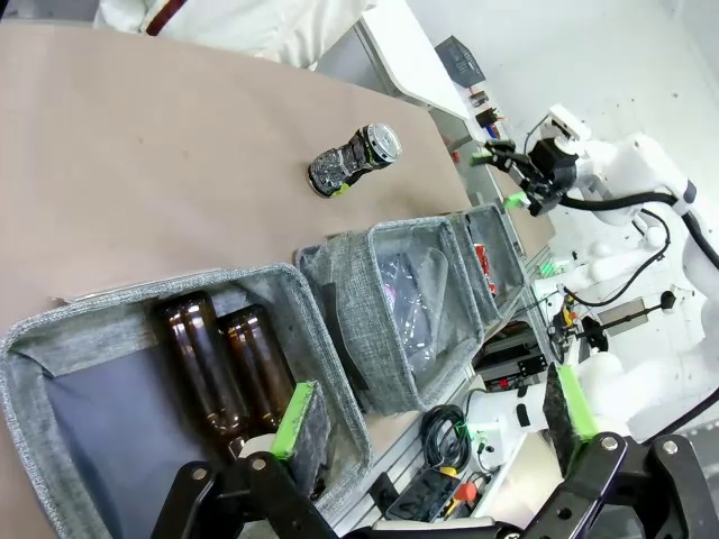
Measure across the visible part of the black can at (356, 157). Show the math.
Actual span ~ 13.3 cm
Edges: (311, 183), (395, 135)
Span in the image = sqrt((395 - 311)**2 + (183 - 135)**2) = 97 px
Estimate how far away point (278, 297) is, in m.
0.389
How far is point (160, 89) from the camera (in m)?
0.402
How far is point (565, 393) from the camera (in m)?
0.110
